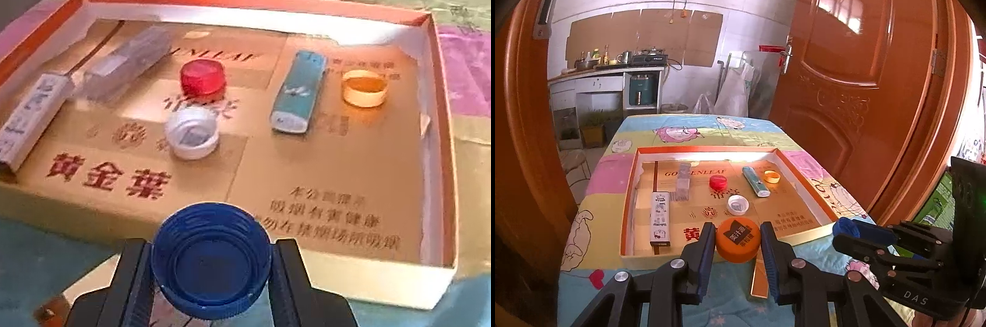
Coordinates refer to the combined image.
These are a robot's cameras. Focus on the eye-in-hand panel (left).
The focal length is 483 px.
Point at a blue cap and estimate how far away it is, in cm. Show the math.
Location: (211, 268)
Endpoints: (205, 319), (216, 203)
Span in the image = √((216 - 205)² + (319 - 203)²) = 117 px
True span ≈ 3.0 cm
Depth = focal length × true span / span in the image = 483 × 3.0 / 117 = 12.4 cm
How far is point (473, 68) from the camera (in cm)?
33.2
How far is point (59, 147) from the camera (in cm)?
29.2
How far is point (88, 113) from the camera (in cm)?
31.1
